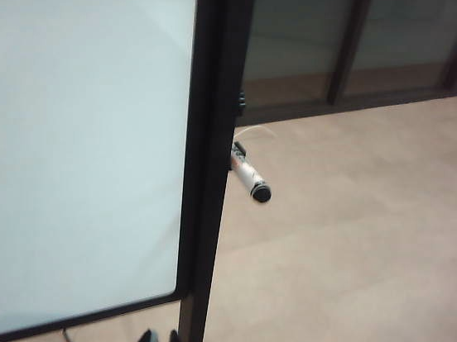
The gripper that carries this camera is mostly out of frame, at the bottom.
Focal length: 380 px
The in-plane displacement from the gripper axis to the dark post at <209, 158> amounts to 0.015 m to the right and 0.060 m down.
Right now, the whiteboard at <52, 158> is 0.218 m from the gripper tips.
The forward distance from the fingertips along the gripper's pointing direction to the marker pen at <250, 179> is 0.201 m.
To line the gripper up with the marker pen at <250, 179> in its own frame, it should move 0.048 m to the right and 0.069 m down.
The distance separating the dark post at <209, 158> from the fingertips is 0.229 m.
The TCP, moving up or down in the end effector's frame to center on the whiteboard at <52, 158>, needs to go 0.045 m down.
